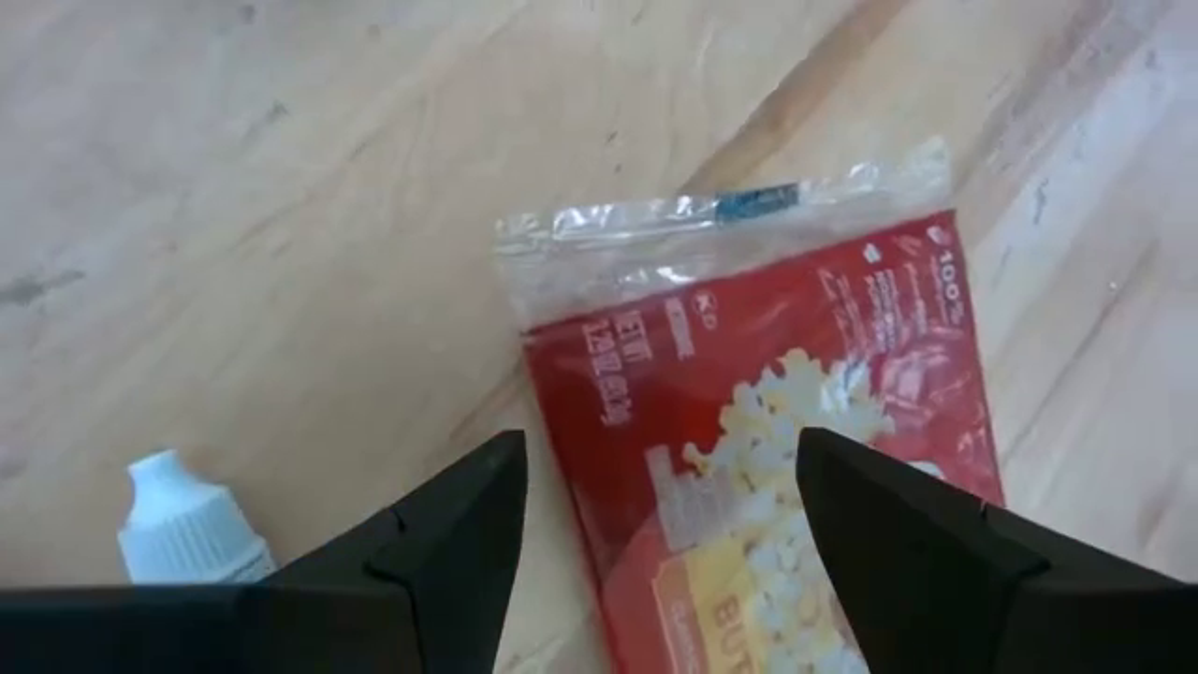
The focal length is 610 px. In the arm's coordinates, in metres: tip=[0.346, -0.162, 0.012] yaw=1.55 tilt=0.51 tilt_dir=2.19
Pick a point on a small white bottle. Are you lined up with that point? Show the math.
Small white bottle: at (188, 528)
Where the gripper would land: (627, 435)
Offset right in the picture ≈ -0.074 m
Offset up in the picture ≈ -0.009 m
Picture right, in the arm's axes = (cos(yaw), sin(yaw)) = (cos(1.55), sin(1.55)) = (0.021, 1.000)
Picture up, in the arm's axes = (-sin(yaw), cos(yaw)) = (-1.000, 0.021)
Move = offset right × picture right + offset up × picture up = -0.074 × (0.021, 1.000) + (-0.009) × (-1.000, 0.021) = (0.007, -0.074) m
Target = tip + move = (0.346, -0.162) + (0.007, -0.074) = (0.353, -0.236) m
Distance to move = √(0.007² + (-0.074)²) = 0.074 m
Lined up (within 0.02 m)? 0.074 ≥ 0.02, so no
